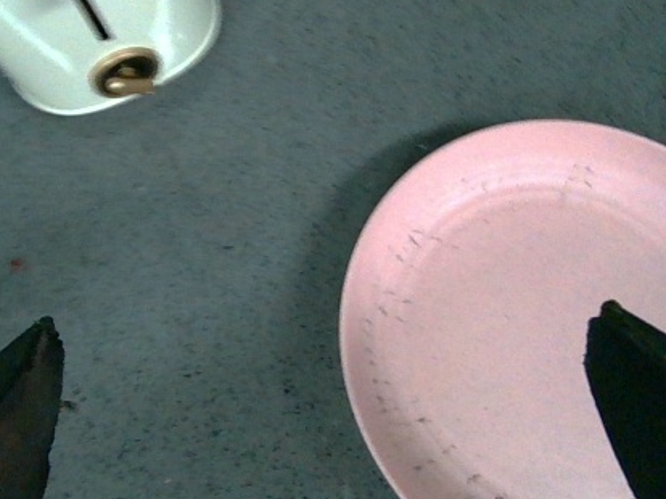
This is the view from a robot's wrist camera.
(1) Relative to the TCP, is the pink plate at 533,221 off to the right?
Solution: Yes.
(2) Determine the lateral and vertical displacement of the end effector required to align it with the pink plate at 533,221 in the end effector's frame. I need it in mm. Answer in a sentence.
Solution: Move the gripper 138 millimeters to the right and 113 millimeters down.
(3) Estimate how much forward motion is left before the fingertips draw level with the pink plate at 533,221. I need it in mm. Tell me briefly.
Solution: 212 millimeters in the pointing direction.
